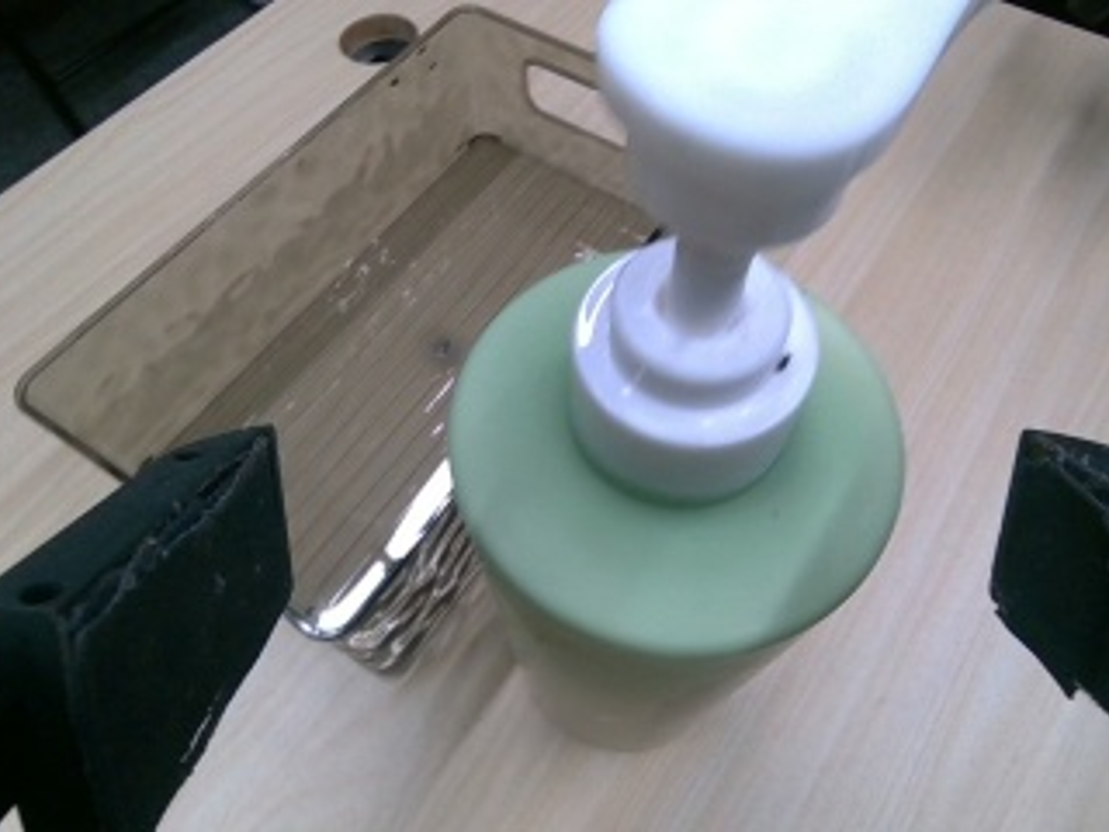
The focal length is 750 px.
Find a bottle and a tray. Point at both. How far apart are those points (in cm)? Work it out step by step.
Bottle: pixel (677, 442), depth ≈ 10.2 cm
Tray: pixel (299, 324), depth ≈ 36.1 cm
Difference across the image ≈ 15.1 cm
Depth difference = 36.1 - 10.2 = 25.9 cm
Distance = sqrt(difference across the image^2 + depth difference^2) = sqrt(15.1^2 + 25.9^2) = 30.0 cm
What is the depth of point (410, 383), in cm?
34.3
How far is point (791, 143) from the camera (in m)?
0.061
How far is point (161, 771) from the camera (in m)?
0.067
